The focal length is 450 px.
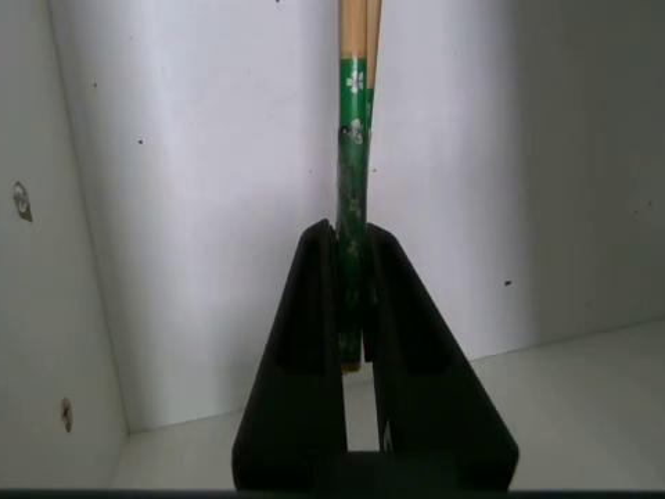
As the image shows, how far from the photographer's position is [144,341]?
19.6 cm

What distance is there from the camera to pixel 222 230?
18.9 centimetres

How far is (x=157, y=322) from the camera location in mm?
196

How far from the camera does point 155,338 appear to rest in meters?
0.20

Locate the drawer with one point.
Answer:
(194, 207)

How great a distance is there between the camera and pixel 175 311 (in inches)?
7.69

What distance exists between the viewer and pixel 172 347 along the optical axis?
196 millimetres

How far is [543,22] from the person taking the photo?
7.09 inches

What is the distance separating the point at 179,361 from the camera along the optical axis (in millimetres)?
197

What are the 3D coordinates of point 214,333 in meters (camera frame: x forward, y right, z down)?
(0.196, -0.052, 0.037)
